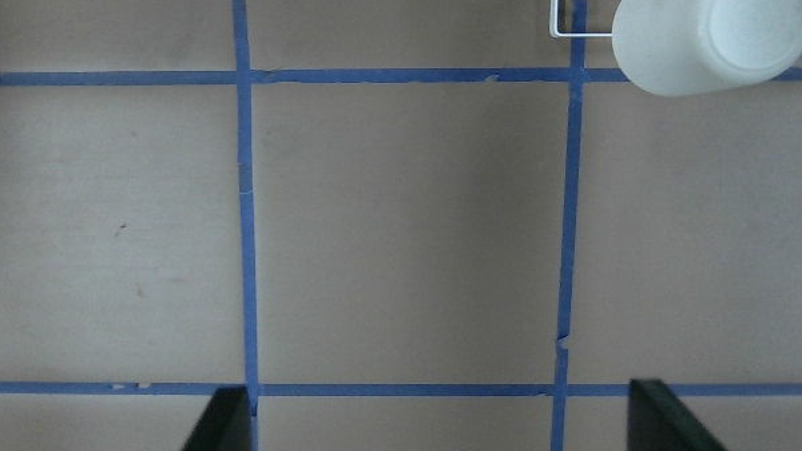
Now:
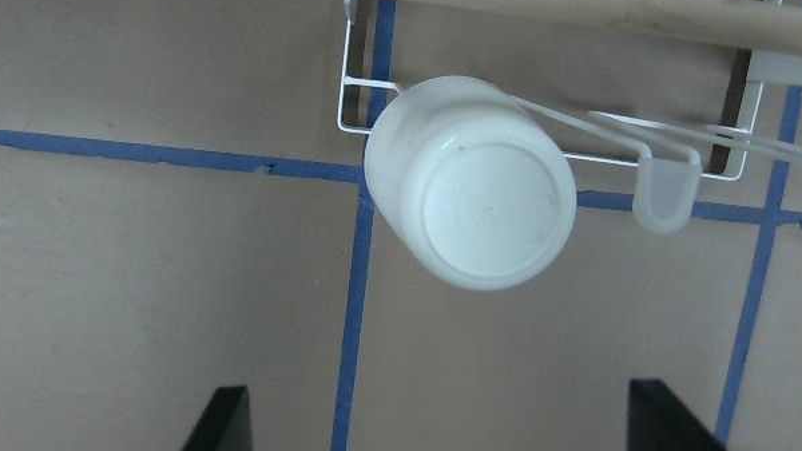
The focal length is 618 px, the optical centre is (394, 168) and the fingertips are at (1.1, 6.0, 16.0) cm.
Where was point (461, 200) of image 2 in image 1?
[734, 16]
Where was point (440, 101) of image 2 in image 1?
out of view
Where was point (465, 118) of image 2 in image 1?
out of view
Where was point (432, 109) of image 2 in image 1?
out of view
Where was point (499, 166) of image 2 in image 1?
out of view
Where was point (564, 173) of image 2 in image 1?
out of view
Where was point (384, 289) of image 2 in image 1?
[594, 167]
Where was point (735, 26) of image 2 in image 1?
out of view
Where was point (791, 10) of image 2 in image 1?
out of view
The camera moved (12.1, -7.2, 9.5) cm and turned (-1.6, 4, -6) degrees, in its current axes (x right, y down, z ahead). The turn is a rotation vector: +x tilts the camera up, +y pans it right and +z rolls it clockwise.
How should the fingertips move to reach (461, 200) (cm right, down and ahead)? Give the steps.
Same point in image 1: (734, 16)
Lens distortion: small
With the camera's turn undone = (734, 16) rotated by (1.6, -4, 6) degrees = (696, 37)
Disparity in x = 696 − 461 = 235 px
Pixels from centre = 696 − 394 = 302 px
Depth = (focal length × move right − pixels from centre × move ahead) ÷ disparity = (618 × 12.1 − 302 × 9.5) ÷ 235 = (7477.8 − 2869) ÷ 235 = 4608.8 ÷ 235 = 19.6 cm
Right of the camera = (x − centre x) × depth ÷ focal length = (461 − 394) × 19.6 ÷ 618 = 2.1 cm
Down from the camera = (y − centre y) × depth ÷ focal length = (200 − 168) × 19.6 ÷ 618 = 1.0 cm
From the fingertips = (right, down, depth) − fingertips = (2.1, 1.0, 19.6) − (1.1, 6.0, 16.0) = (1.0, -5.0, 3.6) cm
Between the fingers? no
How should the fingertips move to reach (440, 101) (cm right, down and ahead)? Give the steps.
Same point in image 1: out of view, so can't triangulate
Depth by eye ≈ 21.9 cm
Right of the camera = (x − centre x) × depth ÷ focal length = (440 − 394) × 21.9 ÷ 618 = 1.6 cm
Down from the camera = (y − centre y) × depth ÷ focal length = (101 − 168) × 21.9 ÷ 618 = -2.4 cm
From the fingertips = (right, down, depth) − fingertips = (1.6, -2.4, 21.9) − (1.1, 6.0, 16.0) = (0.5, -8.4, 5.9) cm
Between the fingers? no
